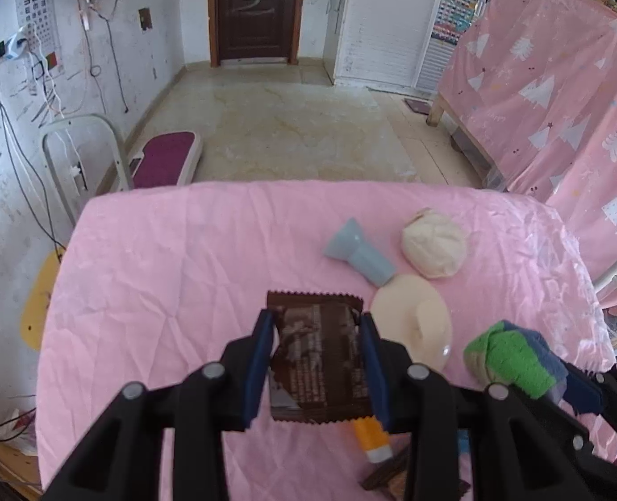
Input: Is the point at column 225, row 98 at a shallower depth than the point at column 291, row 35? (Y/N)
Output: Y.
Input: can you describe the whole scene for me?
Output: a black gripper is holding a brown packet over a table covered with a wrinkled pink cloth, where a grey-blue funnel-shaped item, a cream-coloured ball, a pale round object and a green and grey cloth bundle are lying. behind the table is a room with a tiled floor, a dark brown door and scuffed white walls with hanging cables. pink fabric with white tree shapes hangs on the right.
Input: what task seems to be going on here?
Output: picking up or moving a brown packet
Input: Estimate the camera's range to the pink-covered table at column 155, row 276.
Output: About 174 mm.
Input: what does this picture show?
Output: a gripper holding a brown packet above a pink-covered table with several small objects on it, in a room with a dark door at the back.
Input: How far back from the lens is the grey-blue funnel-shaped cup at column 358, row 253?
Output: About 181 mm.
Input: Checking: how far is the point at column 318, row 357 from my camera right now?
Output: About 103 mm.
